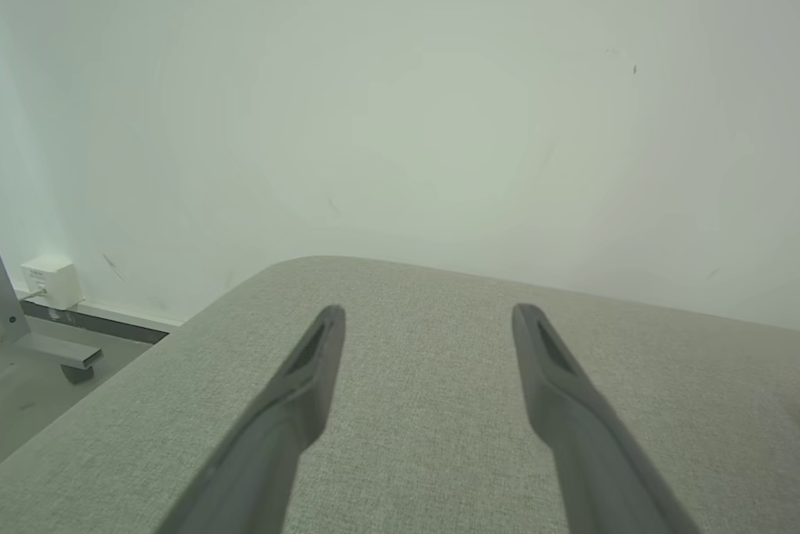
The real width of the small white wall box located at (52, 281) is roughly 10.4cm.
